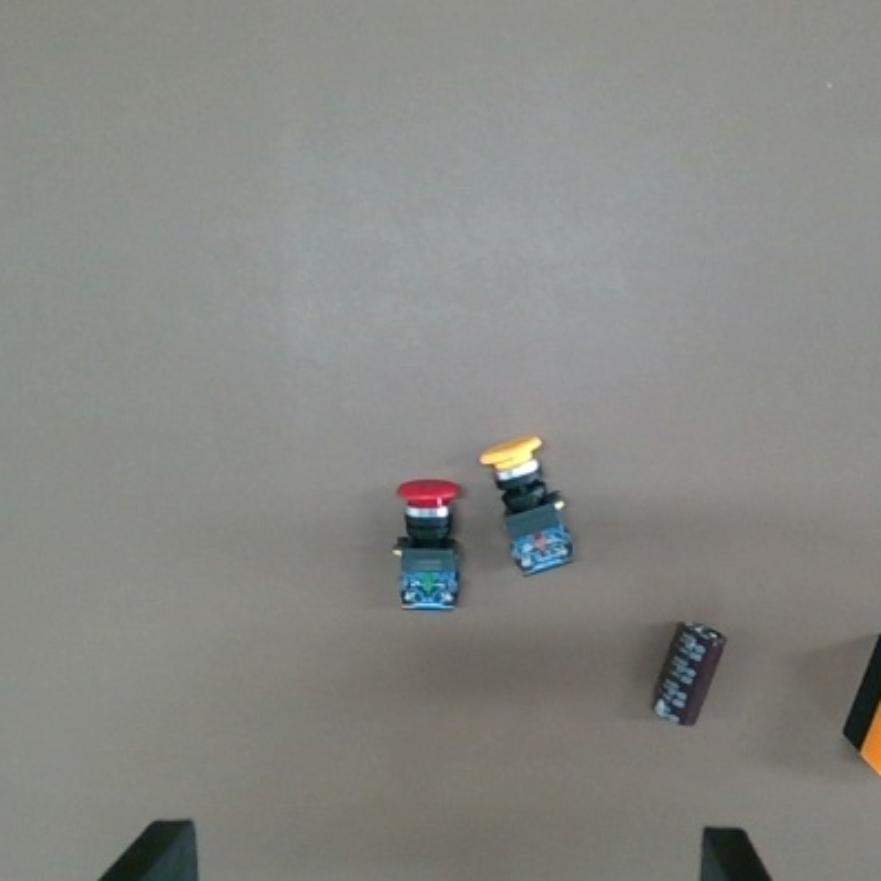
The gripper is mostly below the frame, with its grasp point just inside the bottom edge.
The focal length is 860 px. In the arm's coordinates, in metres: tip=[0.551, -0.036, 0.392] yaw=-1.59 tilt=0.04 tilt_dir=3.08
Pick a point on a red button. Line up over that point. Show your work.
Red button: pixel (422, 493)
Spot straight below the gripper: (491, 533)
Error right in the image ≈ -0.042 m
Error up in the image ≈ 0.028 m
Image right, in the arm's axes = (cos(yaw), sin(yaw)) = (cos(-1.59), sin(-1.59)) = (-0.019, -1.000)
Image up, in the arm's axes = (-sin(yaw), cos(yaw)) = (1.000, -0.019)
Move = error right × image right + error up × image up = -0.042 × (-0.019, -1.000) + 0.028 × (1.000, -0.019) = (0.029, 0.041) m
Target = tip + move = (0.551, -0.036) + (0.029, 0.041) = (0.580, 0.005) m
Length of the move = √(0.029² + 0.041²) = 0.050 m
Lined up before the move (within 0.02 m)? 0.050 ≥ 0.02, so no
